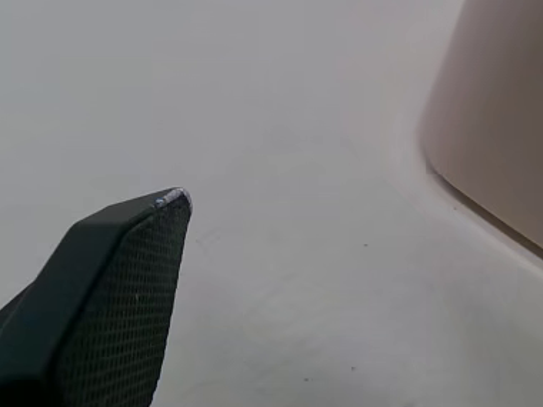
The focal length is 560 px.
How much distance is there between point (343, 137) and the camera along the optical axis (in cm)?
20.1

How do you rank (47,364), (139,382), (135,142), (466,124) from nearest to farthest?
(47,364), (139,382), (466,124), (135,142)

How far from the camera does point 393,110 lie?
8.23 inches

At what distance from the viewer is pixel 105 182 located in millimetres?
184

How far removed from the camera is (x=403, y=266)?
179mm

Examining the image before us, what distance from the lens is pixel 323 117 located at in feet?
0.67

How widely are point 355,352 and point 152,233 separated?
9.7 centimetres

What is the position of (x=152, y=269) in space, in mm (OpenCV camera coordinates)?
(-18, 10, 88)

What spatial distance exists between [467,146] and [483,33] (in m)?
0.04

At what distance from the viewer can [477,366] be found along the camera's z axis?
165mm

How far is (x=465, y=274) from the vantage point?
0.587 feet

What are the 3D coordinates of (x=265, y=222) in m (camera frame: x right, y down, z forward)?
(-0.002, 0.006, 0.182)

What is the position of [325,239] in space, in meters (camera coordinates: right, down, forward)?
(0.017, 0.011, 0.181)

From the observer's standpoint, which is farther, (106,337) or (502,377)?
(502,377)

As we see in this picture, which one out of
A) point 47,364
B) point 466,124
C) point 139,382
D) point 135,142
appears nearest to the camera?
point 47,364

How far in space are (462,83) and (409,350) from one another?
80 mm

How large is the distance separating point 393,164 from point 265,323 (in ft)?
0.24

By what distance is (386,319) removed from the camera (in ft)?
0.56

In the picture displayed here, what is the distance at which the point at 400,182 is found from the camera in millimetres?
194

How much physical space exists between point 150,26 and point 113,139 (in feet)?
0.18

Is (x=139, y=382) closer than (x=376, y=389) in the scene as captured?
Yes

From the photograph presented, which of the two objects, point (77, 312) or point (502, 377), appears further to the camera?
point (502, 377)

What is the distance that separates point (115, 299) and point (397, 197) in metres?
0.13
